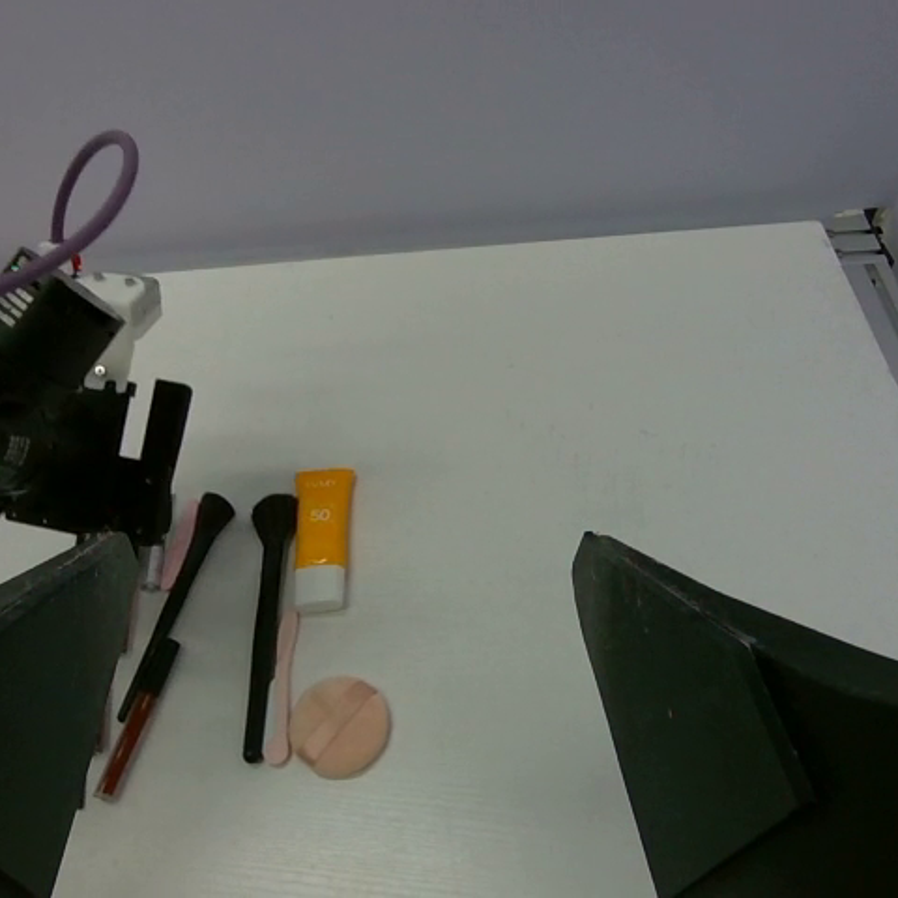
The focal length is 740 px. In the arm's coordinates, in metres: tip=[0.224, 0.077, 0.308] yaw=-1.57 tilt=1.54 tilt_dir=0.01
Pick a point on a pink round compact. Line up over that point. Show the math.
Pink round compact: pixel (341, 715)
Where the gripper would land: (462, 852)
Offset right in the picture ≈ -0.064 m
Offset up in the picture ≈ 0.074 m
Picture right, in the arm's axes = (cos(yaw), sin(yaw)) = (cos(-1.57), sin(-1.57)) = (0.001, -1.000)
Picture up, in the arm's axes = (-sin(yaw), cos(yaw)) = (1.000, 0.001)
Move = offset right × picture right + offset up × picture up = -0.064 × (0.001, -1.000) + 0.074 × (1.000, 0.001) = (0.074, 0.064) m
New position = tip + move = (0.224, 0.077) + (0.074, 0.064) = (0.298, 0.141) m
Length of the move = √(0.074² + 0.064²) = 0.098 m
Lined up to begin with (within 0.02 m)? 0.098 ≥ 0.02, so no
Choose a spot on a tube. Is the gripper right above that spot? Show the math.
Tube: pixel (324, 491)
Where the gripper would land: (462, 852)
Offset right in the picture ≈ -0.078 m
Offset up in the picture ≈ 0.235 m
Picture right, in the arm's axes = (cos(yaw), sin(yaw)) = (cos(-1.57), sin(-1.57)) = (0.001, -1.000)
Picture up, in the arm's axes = (-sin(yaw), cos(yaw)) = (1.000, 0.001)
Move = offset right × picture right + offset up × picture up = -0.078 × (0.001, -1.000) + 0.235 × (1.000, 0.001) = (0.235, 0.078) m
New position = tip + move = (0.224, 0.077) + (0.235, 0.078) = (0.459, 0.155) m
Length of the move = √(0.235² + 0.078²) = 0.248 m
Lined up (within 0.02 m)? 0.248 ≥ 0.02, so no
